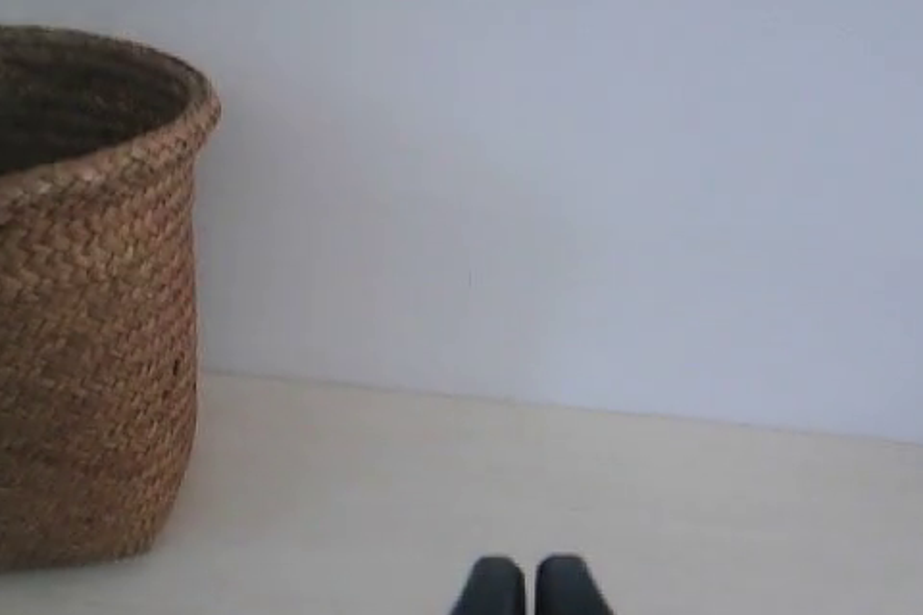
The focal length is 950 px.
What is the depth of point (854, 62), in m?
0.56
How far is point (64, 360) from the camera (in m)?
0.45
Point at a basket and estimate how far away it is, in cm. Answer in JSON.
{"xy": [47, 333], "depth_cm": 43.2}
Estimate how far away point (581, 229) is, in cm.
62.5
